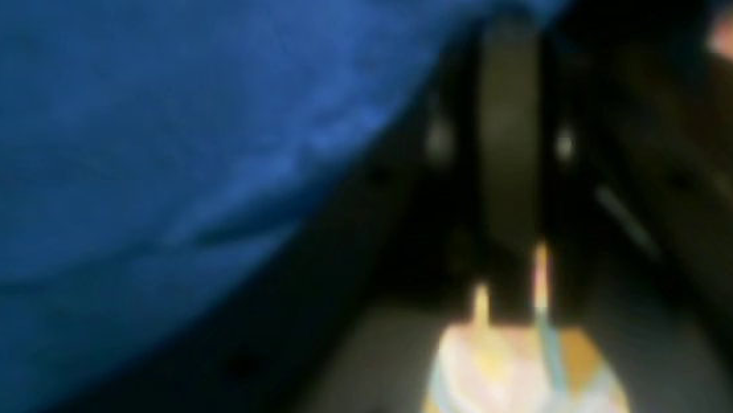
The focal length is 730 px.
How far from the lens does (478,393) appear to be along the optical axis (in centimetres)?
19.1

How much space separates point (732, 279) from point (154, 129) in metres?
0.165

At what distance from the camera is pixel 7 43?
220 millimetres

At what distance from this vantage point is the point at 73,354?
0.730 ft

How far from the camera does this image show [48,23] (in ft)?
0.707

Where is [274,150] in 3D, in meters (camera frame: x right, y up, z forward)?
(-0.021, 0.014, 0.187)

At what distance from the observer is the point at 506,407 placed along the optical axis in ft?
0.619

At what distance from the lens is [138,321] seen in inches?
8.36

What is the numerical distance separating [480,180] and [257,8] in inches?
4.32

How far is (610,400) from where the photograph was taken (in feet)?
0.576

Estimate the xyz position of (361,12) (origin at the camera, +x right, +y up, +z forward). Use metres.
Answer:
(-0.001, 0.045, 0.170)

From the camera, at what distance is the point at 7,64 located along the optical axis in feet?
0.716

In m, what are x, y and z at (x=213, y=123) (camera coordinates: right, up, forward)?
(-0.037, 0.022, 0.194)

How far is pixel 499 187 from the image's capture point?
9.9 centimetres
